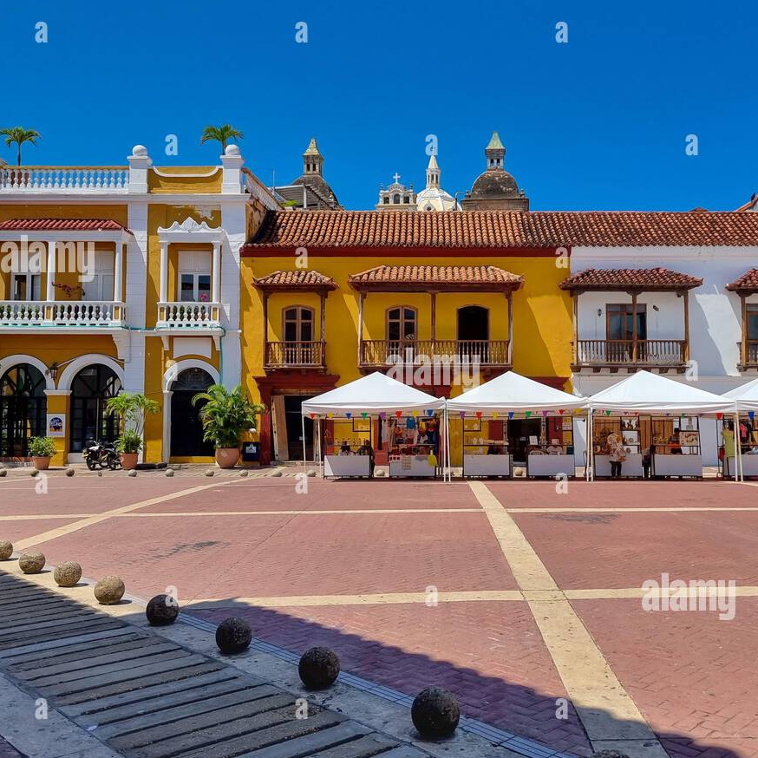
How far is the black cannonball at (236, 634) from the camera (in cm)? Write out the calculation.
Edge pixels: (233, 617), (233, 655)
Real span ≈ 31.0 cm
Span in pixels = 655 − 617 = 38 px
Focal length ≈ 700 px
Depth = focal length × real span / span in pixels = 700 × 31.0 / 38 = 571.1 cm
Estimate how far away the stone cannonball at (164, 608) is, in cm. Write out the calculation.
Edge pixels: (145, 610), (179, 610)
Real span ≈ 31.9 cm
Span in pixels = 179 − 145 = 34 px
Depth = focal length × real span / span in pixels = 700 × 31.9 / 34 = 656.8 cm
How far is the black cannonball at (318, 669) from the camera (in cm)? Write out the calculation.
Edge pixels: (318, 646), (318, 691)
Real span ≈ 31.7 cm
Span in pixels = 691 − 646 = 45 px
Depth = focal length × real span / span in pixels = 700 × 31.7 / 45 = 493.1 cm
